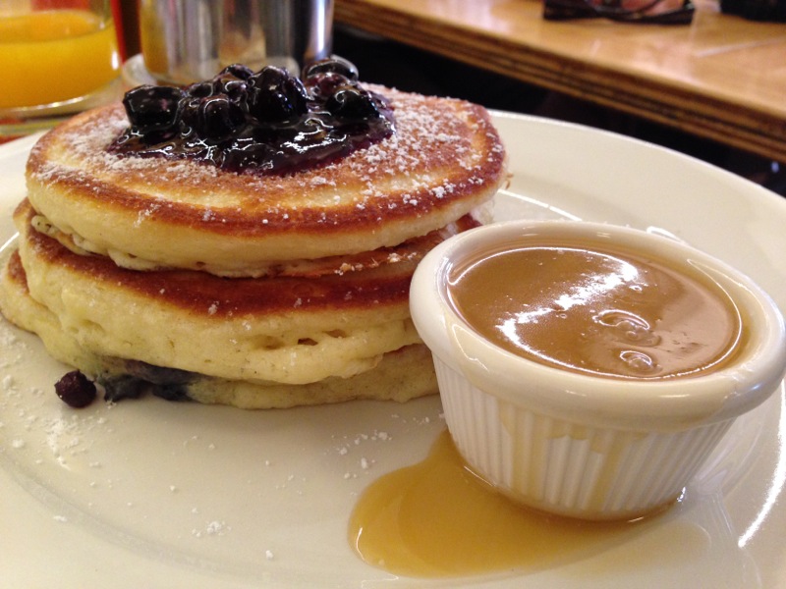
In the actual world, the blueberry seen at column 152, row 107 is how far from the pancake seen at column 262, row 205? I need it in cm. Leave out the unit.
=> 4.5
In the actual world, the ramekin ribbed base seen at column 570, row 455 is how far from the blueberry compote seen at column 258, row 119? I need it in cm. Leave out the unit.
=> 10.6
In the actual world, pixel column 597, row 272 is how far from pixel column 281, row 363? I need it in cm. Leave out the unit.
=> 7.1
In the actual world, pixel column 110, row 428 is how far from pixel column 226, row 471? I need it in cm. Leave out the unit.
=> 3.0
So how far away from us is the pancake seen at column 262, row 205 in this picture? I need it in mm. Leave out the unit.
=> 233
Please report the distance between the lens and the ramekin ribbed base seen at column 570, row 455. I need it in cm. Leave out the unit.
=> 21.0
